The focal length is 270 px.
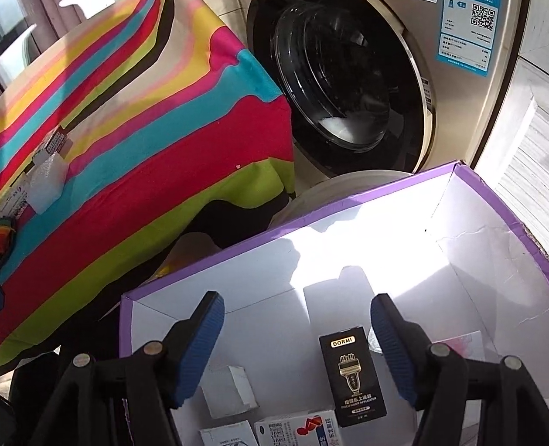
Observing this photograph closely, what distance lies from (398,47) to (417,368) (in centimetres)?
33.0

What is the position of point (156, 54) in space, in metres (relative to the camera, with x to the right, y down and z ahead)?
(-0.188, -0.257, 0.325)

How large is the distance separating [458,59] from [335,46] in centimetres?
37.5

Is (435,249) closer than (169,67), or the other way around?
(435,249)

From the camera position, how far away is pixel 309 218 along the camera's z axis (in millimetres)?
184

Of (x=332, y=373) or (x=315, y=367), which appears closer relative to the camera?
(x=332, y=373)

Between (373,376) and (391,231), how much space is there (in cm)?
13.5

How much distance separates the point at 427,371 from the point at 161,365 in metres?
0.081

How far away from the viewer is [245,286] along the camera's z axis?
0.231 meters

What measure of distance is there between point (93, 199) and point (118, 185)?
30 mm

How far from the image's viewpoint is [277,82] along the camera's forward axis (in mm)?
574

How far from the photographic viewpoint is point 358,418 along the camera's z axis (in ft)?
0.527

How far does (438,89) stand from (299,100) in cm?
39.9

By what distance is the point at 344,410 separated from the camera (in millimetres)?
167

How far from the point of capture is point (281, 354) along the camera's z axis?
0.782ft

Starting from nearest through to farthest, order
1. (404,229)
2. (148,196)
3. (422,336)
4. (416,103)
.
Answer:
(422,336) < (148,196) < (404,229) < (416,103)

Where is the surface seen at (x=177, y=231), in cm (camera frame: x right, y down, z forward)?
(-7.8, 0.7, 20.5)

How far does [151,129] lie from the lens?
0.767 ft

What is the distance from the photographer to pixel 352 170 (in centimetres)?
51.8

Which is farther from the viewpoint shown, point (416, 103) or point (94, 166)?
point (416, 103)

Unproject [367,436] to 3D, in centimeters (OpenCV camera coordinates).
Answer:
(7.9, 19.5, 17.5)

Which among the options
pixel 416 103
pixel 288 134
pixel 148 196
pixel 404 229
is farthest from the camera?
pixel 416 103

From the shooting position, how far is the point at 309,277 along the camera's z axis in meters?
0.265
